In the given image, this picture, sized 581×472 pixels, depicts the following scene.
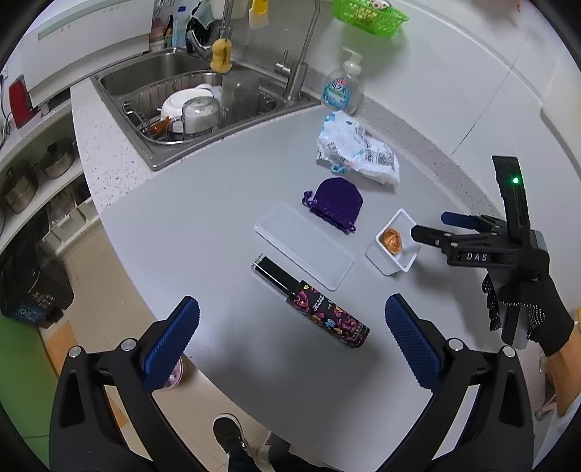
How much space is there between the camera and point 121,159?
24.5cm

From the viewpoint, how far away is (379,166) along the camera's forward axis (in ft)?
0.943

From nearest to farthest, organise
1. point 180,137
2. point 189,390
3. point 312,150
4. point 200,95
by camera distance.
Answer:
point 312,150, point 180,137, point 200,95, point 189,390

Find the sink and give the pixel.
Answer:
(145, 65)

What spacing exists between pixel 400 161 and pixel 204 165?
0.368 meters

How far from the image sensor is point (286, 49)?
17.79 inches

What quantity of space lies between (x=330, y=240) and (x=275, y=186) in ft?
0.320

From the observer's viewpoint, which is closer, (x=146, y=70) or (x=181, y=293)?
(x=181, y=293)

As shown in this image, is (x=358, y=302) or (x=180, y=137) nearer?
(x=358, y=302)

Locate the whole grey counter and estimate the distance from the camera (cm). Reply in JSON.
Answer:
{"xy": [203, 225], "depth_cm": 22.5}

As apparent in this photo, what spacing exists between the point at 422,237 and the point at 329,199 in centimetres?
11.9

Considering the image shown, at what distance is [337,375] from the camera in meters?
0.177

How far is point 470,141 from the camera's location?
1.050 feet

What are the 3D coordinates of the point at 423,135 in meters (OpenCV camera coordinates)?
(0.284, -0.215, 0.383)

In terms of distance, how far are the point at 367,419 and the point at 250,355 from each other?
137 millimetres

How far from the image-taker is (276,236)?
0.783ft

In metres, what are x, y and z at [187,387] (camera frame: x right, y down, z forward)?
(-0.445, 0.652, 0.717)

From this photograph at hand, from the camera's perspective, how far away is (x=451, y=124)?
0.331 meters

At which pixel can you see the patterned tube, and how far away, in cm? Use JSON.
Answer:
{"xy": [316, 305], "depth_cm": 18.8}

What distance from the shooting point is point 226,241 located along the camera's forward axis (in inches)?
8.74
